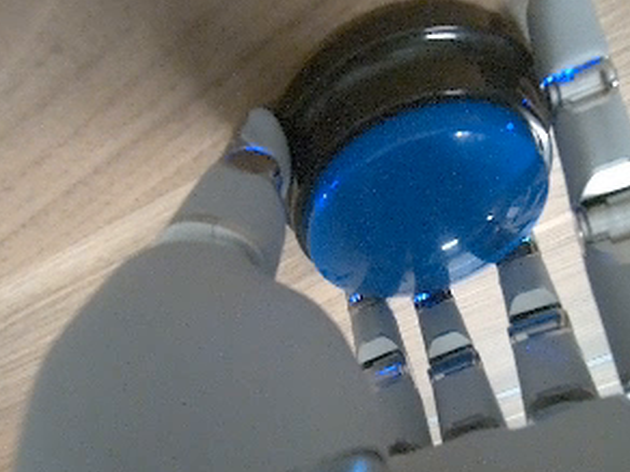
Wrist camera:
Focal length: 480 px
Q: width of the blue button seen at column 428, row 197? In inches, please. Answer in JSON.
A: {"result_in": 2.5}
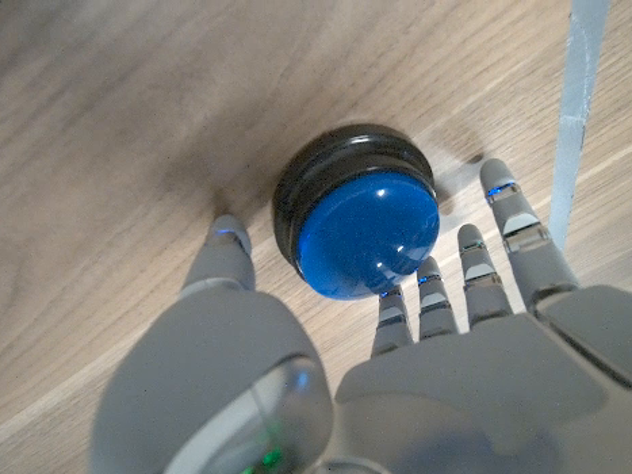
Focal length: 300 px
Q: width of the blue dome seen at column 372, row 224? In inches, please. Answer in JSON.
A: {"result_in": 2.7}
